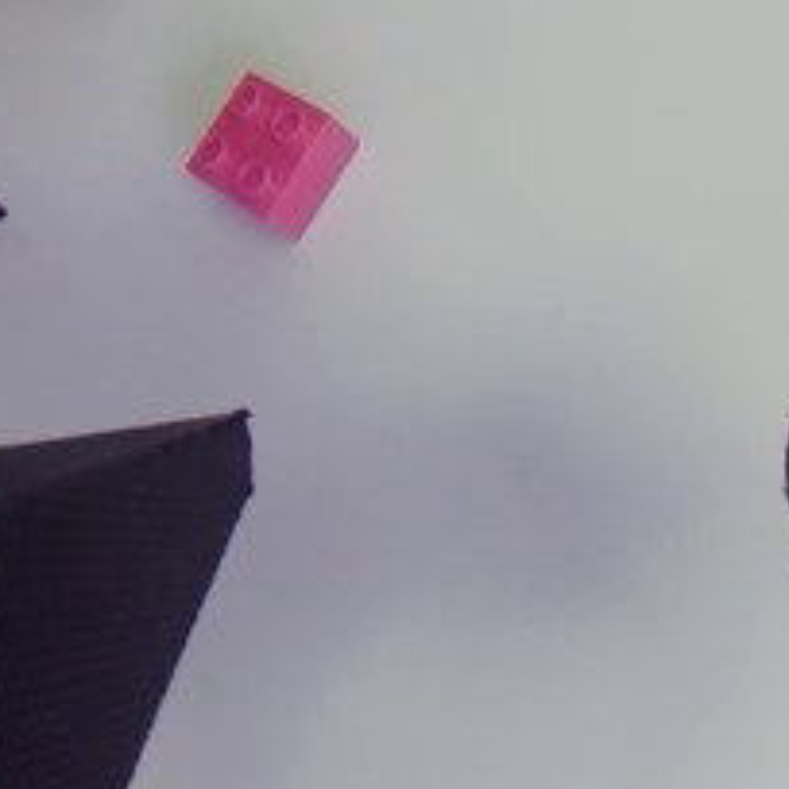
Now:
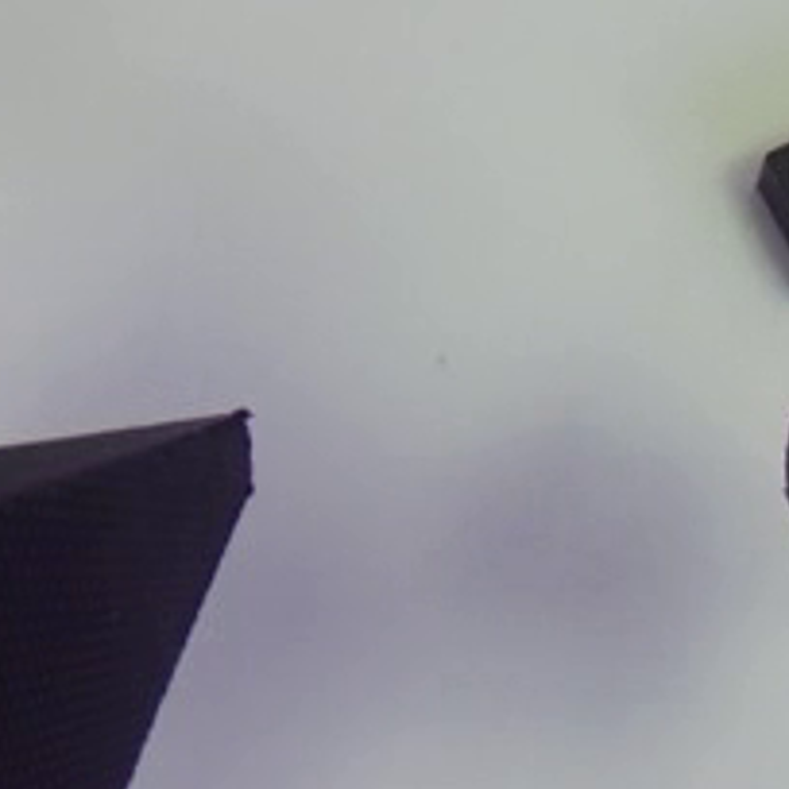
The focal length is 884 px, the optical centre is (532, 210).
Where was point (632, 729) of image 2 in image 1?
out of view
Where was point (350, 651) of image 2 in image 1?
[738, 644]
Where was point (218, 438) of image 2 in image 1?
on the gripper
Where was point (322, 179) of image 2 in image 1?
[752, 179]
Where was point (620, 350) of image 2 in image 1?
out of view
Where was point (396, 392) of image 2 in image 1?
out of view
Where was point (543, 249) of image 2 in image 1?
out of view
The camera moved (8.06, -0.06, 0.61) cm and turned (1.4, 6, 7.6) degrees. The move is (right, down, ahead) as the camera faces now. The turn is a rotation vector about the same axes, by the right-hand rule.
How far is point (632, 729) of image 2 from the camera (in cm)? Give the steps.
In image 1: out of view, so can't triangulate
Depth: about 16.1 cm
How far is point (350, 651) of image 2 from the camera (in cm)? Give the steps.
In image 1: (738, 644)
Lens distortion: too large to triangulate
Depth: about 17.4 cm
